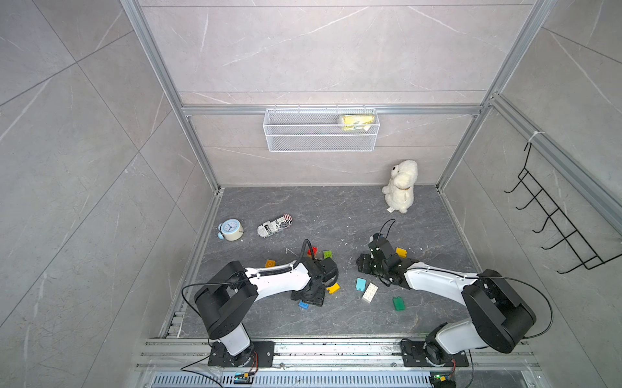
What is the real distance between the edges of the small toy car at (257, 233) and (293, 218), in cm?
16.5
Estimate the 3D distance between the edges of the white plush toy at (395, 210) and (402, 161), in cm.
22.6
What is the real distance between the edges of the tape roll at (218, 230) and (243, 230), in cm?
10.3
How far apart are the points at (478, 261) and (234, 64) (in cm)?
123.8
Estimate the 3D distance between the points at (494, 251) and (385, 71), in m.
0.809
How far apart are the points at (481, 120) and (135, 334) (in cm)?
147.2
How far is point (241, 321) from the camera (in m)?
0.476
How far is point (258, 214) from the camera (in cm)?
112.2
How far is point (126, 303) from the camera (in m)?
0.698
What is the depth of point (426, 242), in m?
1.017
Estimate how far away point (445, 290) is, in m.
0.532
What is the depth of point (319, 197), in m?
1.190
